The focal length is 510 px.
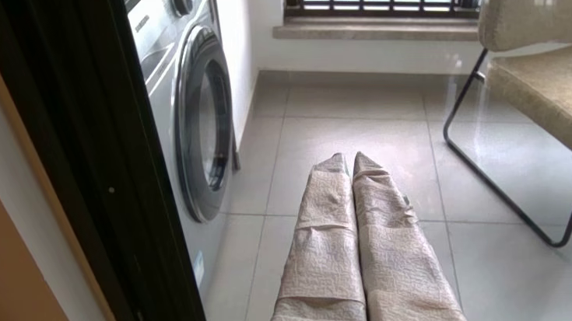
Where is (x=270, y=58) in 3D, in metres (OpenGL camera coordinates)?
(-0.062, 0.415, -2.154)

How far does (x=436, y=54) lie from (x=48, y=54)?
173.1 cm

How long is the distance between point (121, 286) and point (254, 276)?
0.685 m

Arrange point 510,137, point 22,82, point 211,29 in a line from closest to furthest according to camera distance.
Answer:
point 22,82, point 211,29, point 510,137

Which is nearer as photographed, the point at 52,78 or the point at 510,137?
the point at 52,78

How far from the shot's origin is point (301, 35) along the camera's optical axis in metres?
2.076

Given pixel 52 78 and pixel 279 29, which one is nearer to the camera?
pixel 52 78

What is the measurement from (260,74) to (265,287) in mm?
1082

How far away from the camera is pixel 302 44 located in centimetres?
209.9

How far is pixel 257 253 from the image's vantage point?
149.5cm

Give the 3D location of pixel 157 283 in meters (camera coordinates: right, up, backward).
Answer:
(-0.212, -0.206, -0.835)

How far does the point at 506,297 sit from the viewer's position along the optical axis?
1.333m

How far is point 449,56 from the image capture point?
2048mm

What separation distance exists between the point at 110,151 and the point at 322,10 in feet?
5.307

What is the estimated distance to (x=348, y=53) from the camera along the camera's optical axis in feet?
6.882

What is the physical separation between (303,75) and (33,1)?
166.5 cm

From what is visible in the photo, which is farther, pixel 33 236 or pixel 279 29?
pixel 279 29

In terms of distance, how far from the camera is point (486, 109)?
75.84 inches

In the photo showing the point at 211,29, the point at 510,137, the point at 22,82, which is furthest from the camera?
the point at 510,137

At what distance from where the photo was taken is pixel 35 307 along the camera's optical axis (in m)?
0.676

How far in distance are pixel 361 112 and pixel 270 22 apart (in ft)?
1.681

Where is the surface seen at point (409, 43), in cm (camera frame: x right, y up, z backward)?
(49.3, 45.7, -204.0)

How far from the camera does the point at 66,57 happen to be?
59.7 centimetres
